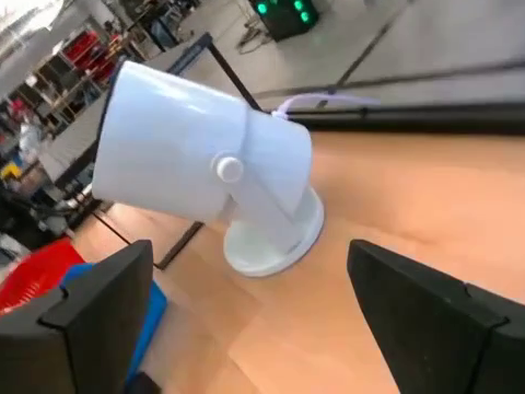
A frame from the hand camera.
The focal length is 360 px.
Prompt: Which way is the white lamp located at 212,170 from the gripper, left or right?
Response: left

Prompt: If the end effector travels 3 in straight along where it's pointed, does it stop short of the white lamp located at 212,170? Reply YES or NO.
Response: YES

